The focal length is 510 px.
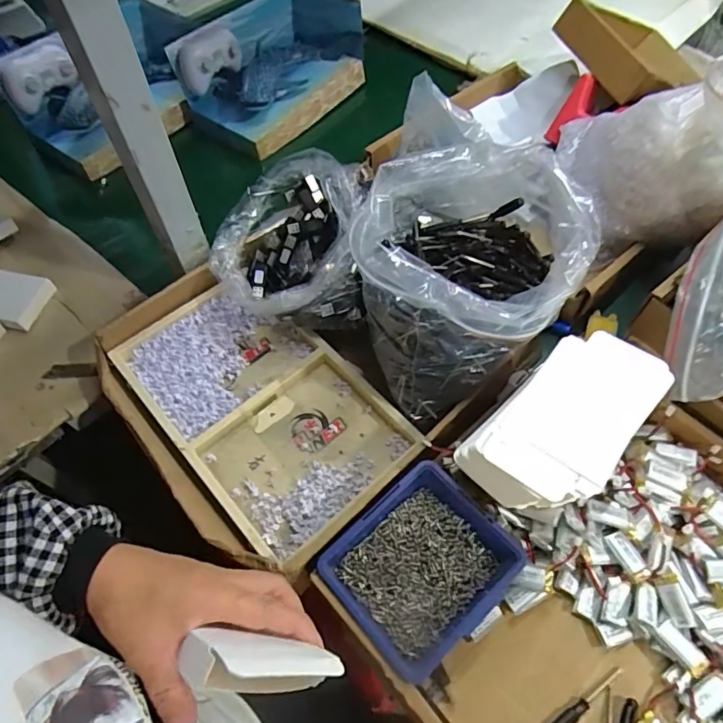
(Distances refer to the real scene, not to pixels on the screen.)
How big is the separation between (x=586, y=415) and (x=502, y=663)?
0.231 m

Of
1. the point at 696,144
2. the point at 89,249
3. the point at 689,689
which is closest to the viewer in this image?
the point at 689,689

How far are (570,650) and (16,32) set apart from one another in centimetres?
138.3

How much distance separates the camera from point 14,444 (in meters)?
0.557

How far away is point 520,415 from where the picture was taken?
42.3 centimetres

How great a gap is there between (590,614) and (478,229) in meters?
0.398

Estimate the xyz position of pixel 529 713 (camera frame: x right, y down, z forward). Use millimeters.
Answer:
(141, 295, 425)

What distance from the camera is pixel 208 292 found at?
2.039 ft

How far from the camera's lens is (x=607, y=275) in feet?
1.942

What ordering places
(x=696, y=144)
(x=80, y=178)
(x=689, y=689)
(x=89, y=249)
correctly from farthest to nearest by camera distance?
(x=80, y=178) → (x=89, y=249) → (x=696, y=144) → (x=689, y=689)

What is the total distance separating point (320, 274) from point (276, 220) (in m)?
0.133

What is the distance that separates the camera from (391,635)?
0.422m

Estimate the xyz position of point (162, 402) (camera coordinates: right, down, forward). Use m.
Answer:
(-0.221, 0.046, 0.563)

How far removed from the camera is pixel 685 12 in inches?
38.46

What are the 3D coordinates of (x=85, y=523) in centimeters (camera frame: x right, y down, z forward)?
(-17.5, 10.3, 32.1)

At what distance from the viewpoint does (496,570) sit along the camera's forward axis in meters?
0.438

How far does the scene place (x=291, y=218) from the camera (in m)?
0.650

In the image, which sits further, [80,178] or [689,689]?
[80,178]

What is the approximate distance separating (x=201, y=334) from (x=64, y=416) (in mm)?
179

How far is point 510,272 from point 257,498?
1.165 ft

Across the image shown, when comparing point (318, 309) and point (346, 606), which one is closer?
point (346, 606)

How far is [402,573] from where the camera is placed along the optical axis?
1.472ft

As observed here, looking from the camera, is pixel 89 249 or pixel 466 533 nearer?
pixel 466 533
